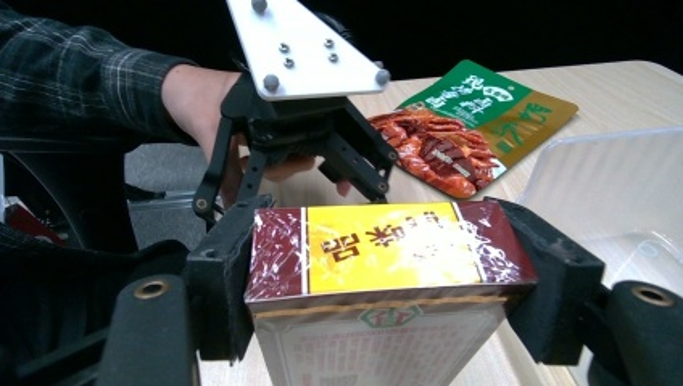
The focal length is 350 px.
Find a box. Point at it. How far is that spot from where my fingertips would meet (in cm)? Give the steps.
Where the fingertips would meet: at (368, 213), depth: about 11.2 cm
Box: at (387, 285), depth: about 7.0 cm
Forward = object depth - fingertip depth = 7.0 - 11.2 = -4.2 cm
Right of the fingertips: about 0.0 cm
Down from the fingertips: about 1.2 cm
Total distance = sqrt(forward^2 + right^2 + down^2) = sqrt((-4.2)^2 + 0.0^2 + 1.2^2) = 4.4 cm
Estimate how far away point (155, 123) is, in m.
0.262
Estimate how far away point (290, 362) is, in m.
0.089
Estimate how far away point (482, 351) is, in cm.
21.4
